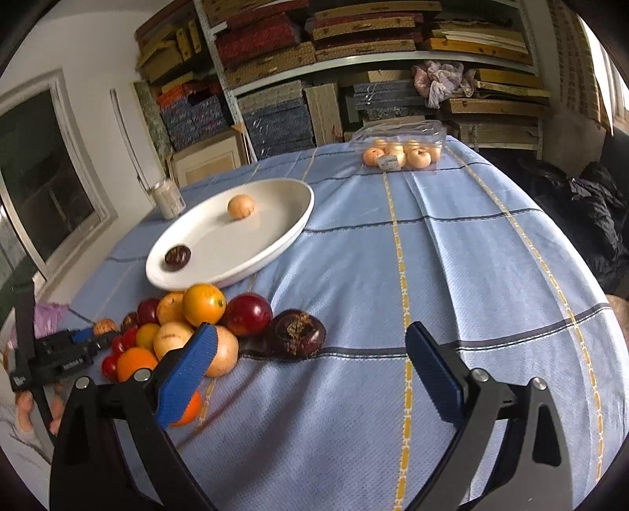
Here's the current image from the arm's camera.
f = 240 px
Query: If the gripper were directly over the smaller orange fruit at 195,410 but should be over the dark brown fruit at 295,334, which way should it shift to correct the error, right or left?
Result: Right
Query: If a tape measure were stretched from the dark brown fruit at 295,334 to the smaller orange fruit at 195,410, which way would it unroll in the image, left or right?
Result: Left
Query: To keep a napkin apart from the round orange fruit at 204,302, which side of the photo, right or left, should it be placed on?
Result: Right
